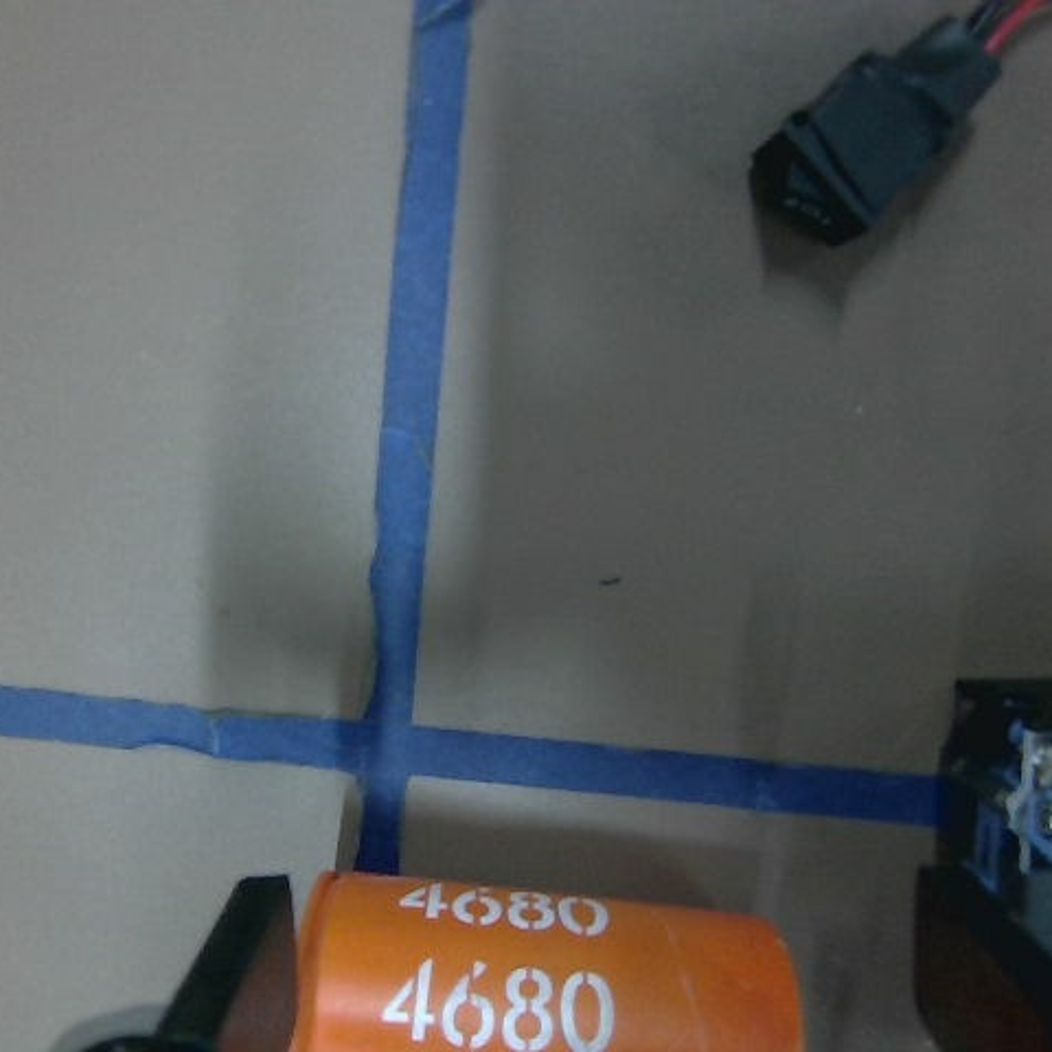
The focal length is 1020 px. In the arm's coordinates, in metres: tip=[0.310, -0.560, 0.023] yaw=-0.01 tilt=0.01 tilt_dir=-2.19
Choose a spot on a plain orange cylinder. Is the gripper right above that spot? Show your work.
Plain orange cylinder: pixel (435, 965)
Where the gripper would land: (585, 814)
Gap right in the image ≈ -0.025 m
Gap up in the image ≈ -0.007 m
Image right, in the arm's axes = (cos(yaw), sin(yaw)) = (cos(-0.01), sin(-0.01)) = (1.000, -0.010)
Image up, in the arm's axes = (-sin(yaw), cos(yaw)) = (0.010, 1.000)
Move = gap right × image right + gap up × image up = -0.025 × (1.000, -0.010) + (-0.007) × (0.010, 1.000) = (-0.025, -0.007) m
New position = tip + move = (0.310, -0.560) + (-0.025, -0.007) = (0.285, -0.567) m
Distance to move = √((-0.025)² + (-0.007)²) = 0.026 m
Lined up (within 0.02 m)? 0.026 ≥ 0.02, so no
